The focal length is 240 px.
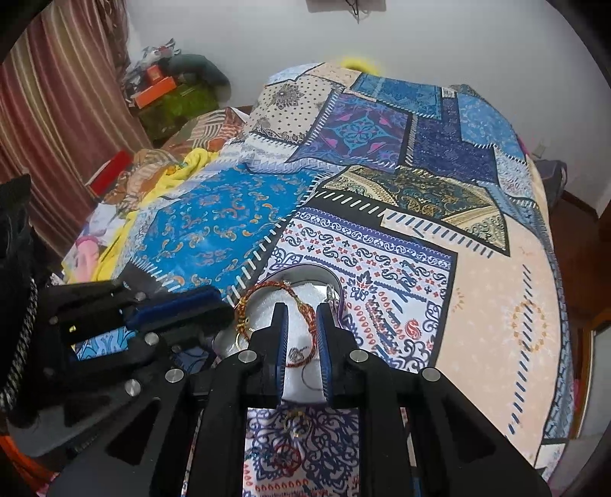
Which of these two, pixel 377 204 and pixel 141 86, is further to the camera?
pixel 141 86

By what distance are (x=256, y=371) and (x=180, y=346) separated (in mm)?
47

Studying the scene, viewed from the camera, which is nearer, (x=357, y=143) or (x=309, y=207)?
(x=309, y=207)

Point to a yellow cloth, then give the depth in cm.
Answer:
[183, 168], 52.4 cm

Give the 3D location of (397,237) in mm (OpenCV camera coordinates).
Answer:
(96, -14, 213)

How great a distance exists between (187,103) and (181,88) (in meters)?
0.124

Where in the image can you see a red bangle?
[310,317]

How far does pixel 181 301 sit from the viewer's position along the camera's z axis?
114 millimetres

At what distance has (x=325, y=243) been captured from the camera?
219mm

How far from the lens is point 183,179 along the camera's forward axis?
20.16 inches

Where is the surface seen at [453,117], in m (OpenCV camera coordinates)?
(0.387, -0.337, 0.420)

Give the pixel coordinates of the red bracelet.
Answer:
(267, 290)

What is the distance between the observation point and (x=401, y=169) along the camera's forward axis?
34.0cm

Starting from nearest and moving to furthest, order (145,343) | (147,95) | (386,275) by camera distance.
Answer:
1. (145,343)
2. (386,275)
3. (147,95)

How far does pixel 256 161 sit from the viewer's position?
419mm

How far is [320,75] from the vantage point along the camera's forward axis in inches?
20.17

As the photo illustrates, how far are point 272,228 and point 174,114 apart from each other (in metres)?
1.466

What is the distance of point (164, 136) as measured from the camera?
133.9 centimetres

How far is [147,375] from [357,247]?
0.630ft

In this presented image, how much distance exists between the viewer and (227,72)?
4.044ft
